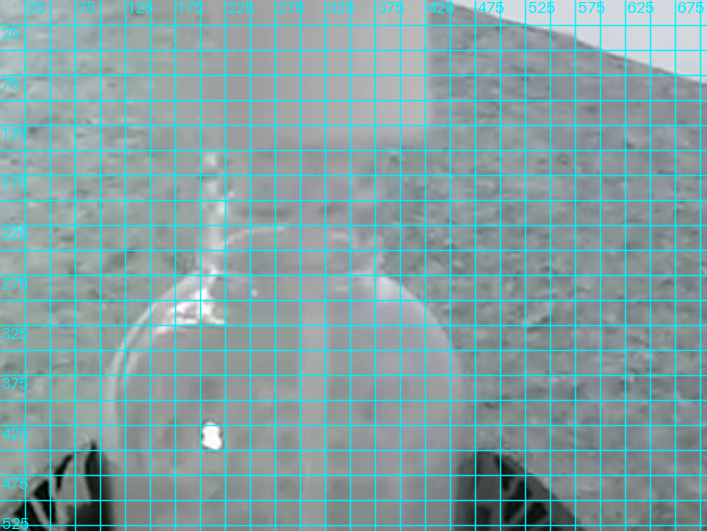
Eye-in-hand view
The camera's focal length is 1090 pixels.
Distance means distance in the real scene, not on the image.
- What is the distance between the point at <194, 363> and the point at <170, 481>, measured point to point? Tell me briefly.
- I'd say 14 mm.
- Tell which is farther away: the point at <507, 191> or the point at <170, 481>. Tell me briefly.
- Looks like the point at <507, 191>.
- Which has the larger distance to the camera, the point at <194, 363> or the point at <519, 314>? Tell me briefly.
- The farther one is the point at <519, 314>.
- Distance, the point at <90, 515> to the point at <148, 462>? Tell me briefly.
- 9 mm
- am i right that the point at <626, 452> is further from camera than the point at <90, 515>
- yes
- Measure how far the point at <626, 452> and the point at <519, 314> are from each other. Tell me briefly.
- Straight line: 62 mm.
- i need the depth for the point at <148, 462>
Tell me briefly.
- Depth: 123 mm.
